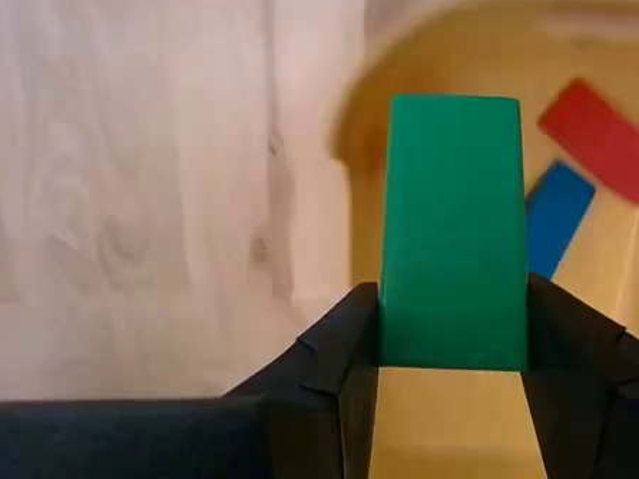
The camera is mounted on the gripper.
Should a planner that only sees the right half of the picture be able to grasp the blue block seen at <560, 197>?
yes
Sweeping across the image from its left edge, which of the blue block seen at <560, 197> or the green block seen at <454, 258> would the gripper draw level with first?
the green block
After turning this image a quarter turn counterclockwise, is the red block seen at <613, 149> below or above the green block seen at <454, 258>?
above
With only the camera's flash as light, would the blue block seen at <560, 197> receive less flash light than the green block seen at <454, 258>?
yes
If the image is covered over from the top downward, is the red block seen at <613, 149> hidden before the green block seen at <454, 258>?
yes
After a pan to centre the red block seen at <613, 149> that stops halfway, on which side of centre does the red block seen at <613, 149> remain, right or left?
right
